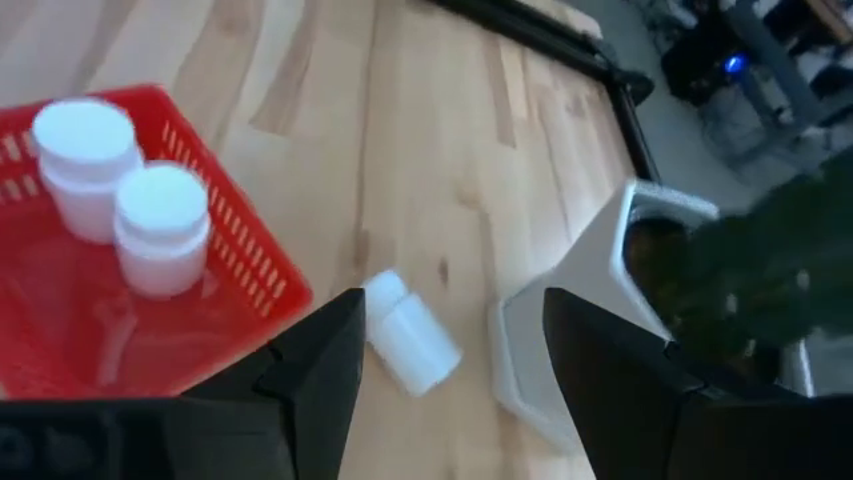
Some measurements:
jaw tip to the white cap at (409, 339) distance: 14.8cm
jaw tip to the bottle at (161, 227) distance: 14.5cm
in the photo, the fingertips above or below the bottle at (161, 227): below
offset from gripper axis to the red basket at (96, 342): left 17.2cm, down 6.7cm
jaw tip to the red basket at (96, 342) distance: 20.3cm
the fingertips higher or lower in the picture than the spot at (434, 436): higher
